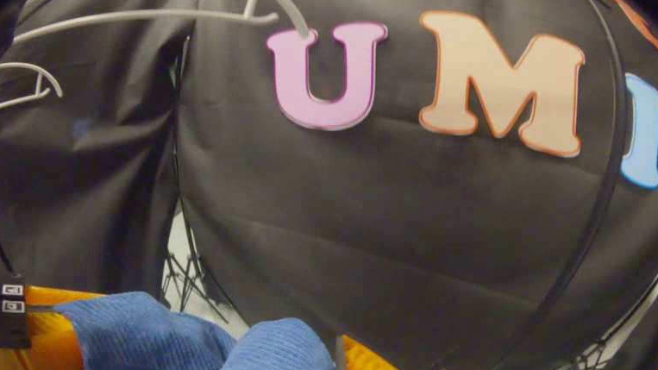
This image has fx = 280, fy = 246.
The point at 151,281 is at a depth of 0.712 m.
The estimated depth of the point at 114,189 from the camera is 0.572 m.
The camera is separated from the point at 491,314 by 0.506 m.
